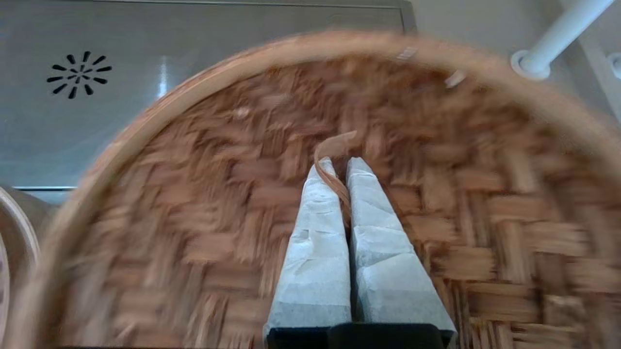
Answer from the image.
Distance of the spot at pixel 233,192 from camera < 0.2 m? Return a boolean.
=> true
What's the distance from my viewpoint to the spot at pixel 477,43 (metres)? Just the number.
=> 0.495
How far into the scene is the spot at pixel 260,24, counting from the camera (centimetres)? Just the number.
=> 48.7
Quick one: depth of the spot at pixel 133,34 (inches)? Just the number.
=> 18.7
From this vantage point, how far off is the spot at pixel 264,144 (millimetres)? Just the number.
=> 178
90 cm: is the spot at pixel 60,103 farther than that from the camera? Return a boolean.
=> false
